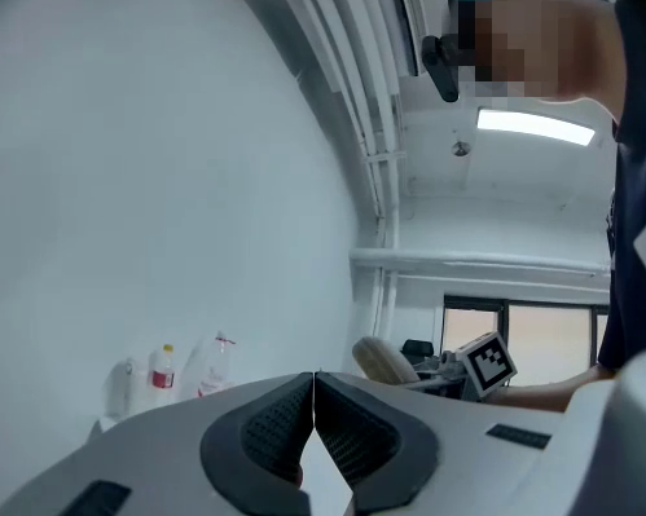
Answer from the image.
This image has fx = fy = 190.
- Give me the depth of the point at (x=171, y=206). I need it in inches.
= 19.9
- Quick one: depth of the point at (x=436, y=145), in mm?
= 2038
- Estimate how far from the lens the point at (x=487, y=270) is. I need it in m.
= 2.016
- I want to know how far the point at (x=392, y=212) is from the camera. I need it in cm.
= 229.8
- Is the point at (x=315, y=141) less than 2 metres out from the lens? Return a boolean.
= true
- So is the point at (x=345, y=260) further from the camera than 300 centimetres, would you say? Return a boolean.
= false
